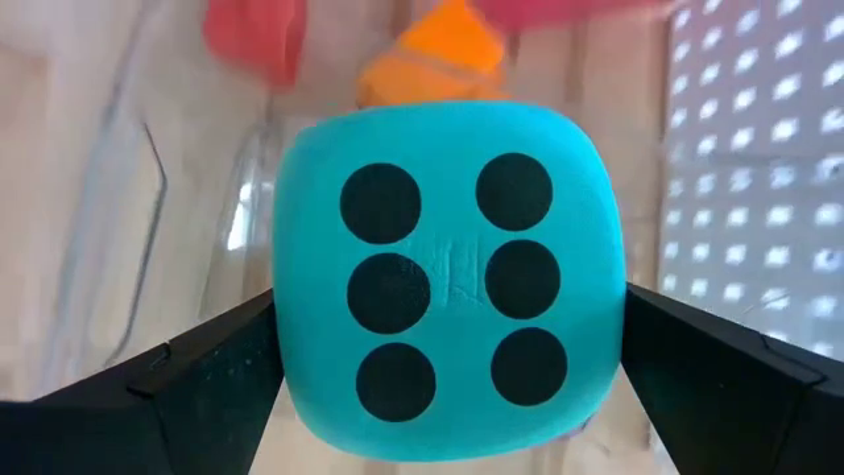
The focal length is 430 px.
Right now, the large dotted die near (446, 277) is 21 mm from the gripper tips.
